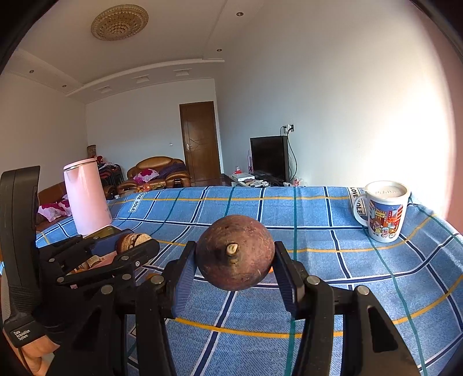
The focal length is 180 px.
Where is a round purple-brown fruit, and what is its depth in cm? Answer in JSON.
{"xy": [235, 251], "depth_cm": 8.7}
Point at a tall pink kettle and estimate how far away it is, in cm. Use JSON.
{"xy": [86, 195], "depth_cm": 37.8}
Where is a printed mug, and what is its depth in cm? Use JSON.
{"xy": [386, 197], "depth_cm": 21.6}
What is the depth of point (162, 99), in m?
3.661
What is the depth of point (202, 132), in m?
4.283
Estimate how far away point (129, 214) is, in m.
0.484
